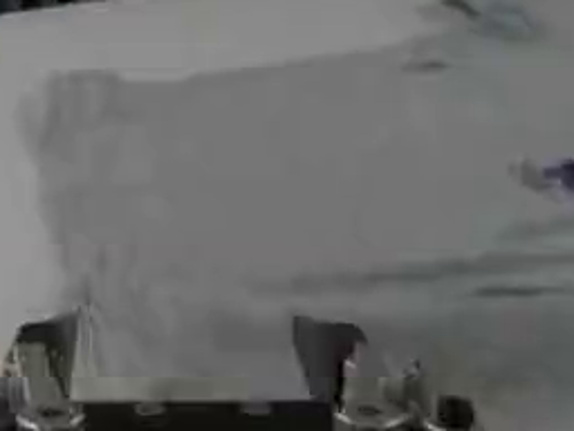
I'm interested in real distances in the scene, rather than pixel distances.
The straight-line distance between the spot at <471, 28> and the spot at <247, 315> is 36.3 centimetres.
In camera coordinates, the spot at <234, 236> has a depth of 39.1 centimetres.
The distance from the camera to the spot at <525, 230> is 40.4 centimetres.
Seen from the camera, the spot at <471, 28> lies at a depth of 60.7 centimetres.
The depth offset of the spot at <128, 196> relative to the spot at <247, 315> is 7.2 centimetres.
